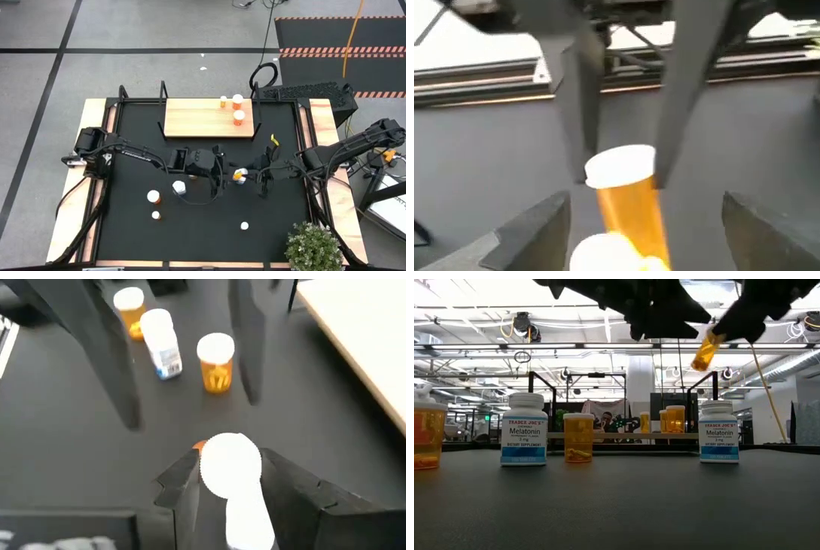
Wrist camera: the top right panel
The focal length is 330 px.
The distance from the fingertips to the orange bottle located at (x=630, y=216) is 1.9 centimetres.
